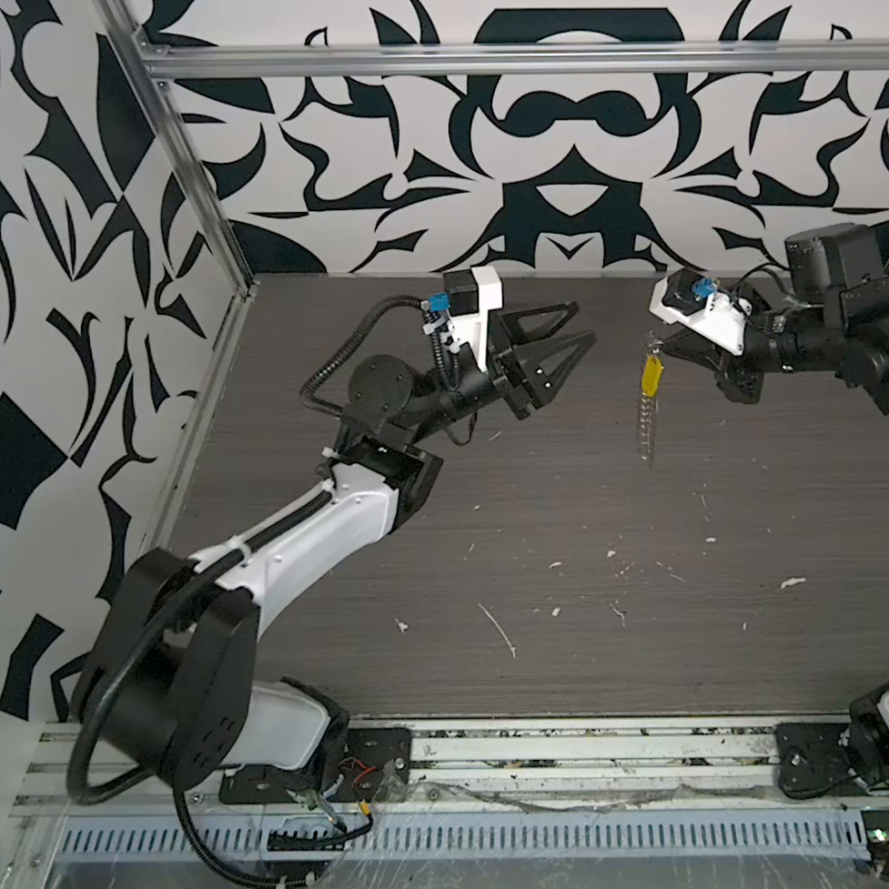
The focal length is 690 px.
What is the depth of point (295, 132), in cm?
105.5
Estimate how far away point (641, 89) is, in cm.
101.1
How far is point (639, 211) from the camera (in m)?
1.176
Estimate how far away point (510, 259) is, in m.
1.252
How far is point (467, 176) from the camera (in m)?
1.123
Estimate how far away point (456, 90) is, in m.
1.007
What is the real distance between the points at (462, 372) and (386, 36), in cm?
55.1
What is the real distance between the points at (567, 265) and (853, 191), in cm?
49.9
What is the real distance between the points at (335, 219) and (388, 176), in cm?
12.9
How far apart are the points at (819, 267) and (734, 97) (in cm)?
55.3
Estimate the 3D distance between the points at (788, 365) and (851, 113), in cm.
62.6
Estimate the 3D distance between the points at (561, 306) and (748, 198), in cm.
62.9
